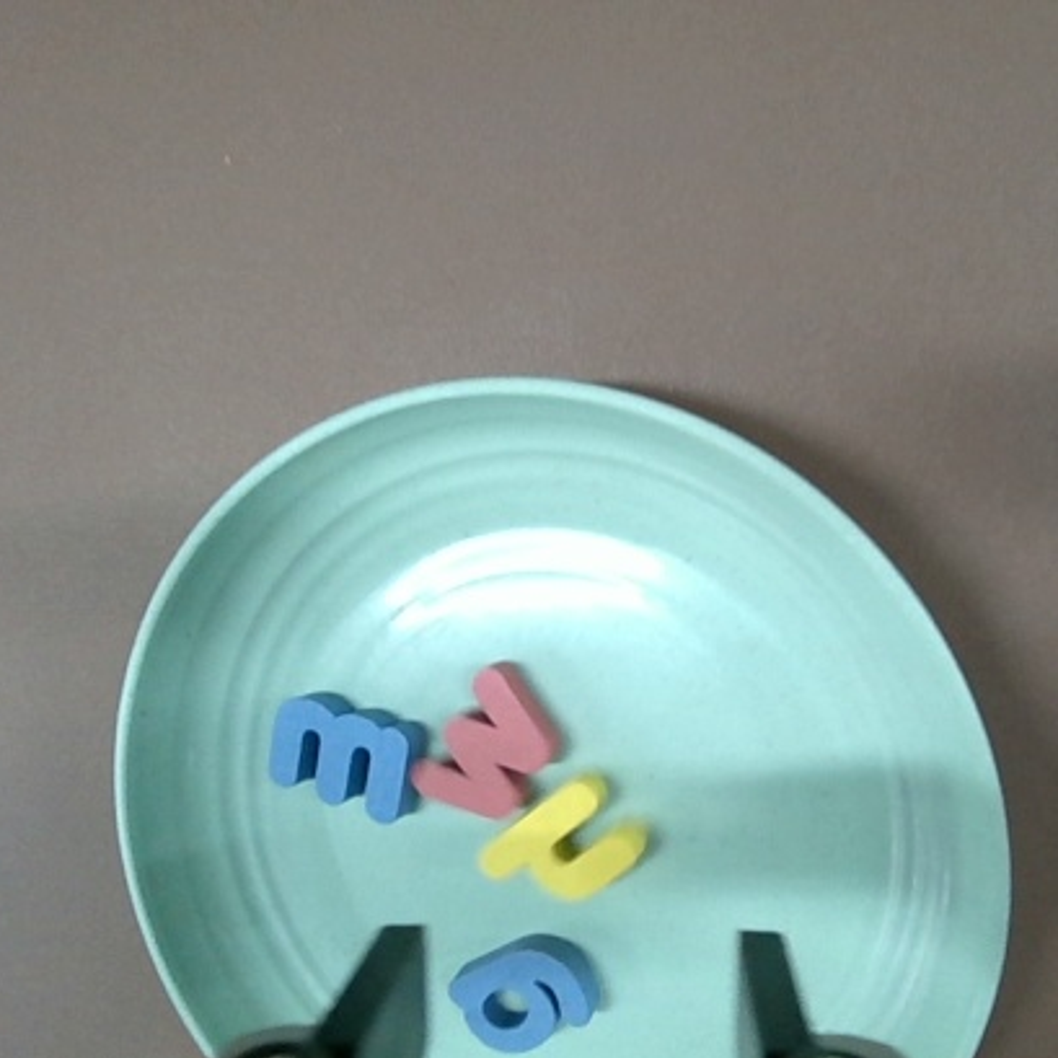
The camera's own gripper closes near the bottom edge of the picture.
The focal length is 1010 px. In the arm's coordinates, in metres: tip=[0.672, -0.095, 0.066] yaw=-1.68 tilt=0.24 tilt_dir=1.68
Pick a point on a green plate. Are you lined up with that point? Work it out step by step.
Green plate: at (728, 653)
Where the gripper would land: (665, 864)
Gap right in the image ≈ 0.016 m
Gap up in the image ≈ 0.049 m
Image right, in the arm's axes = (cos(yaw), sin(yaw)) = (cos(-1.68), sin(-1.68)) = (-0.109, -0.994)
Image up, in the arm's axes = (-sin(yaw), cos(yaw)) = (0.994, -0.109)
Move = gap right · image right + gap up · image up = 0.016 · (-0.109, -0.994) + 0.049 · (0.994, -0.109) = (0.047, -0.021) m
Goal = tip + move = (0.672, -0.095) + (0.047, -0.021) = (0.719, -0.116) m
Length of the move = √(0.047² + (-0.021)²) = 0.051 m
Lined up (within 0.02 m)? 0.051 ≥ 0.02, so no
